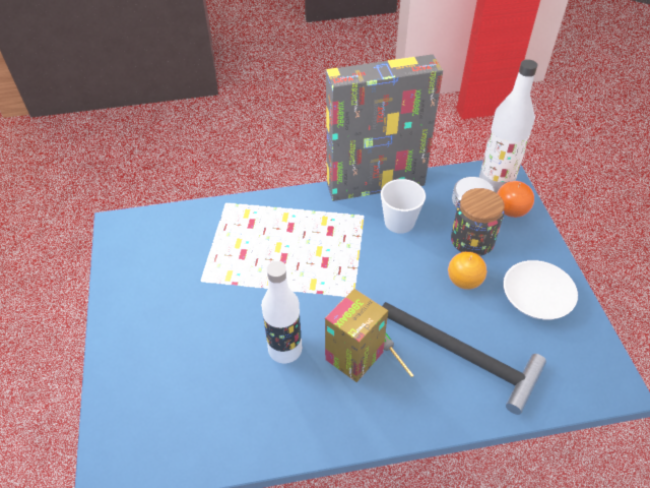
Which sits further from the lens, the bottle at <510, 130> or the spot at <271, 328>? the bottle at <510, 130>
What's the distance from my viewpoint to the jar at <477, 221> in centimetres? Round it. about 117 cm
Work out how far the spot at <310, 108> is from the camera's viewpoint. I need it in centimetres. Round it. about 274 cm
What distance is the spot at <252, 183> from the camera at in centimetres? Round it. about 244 cm
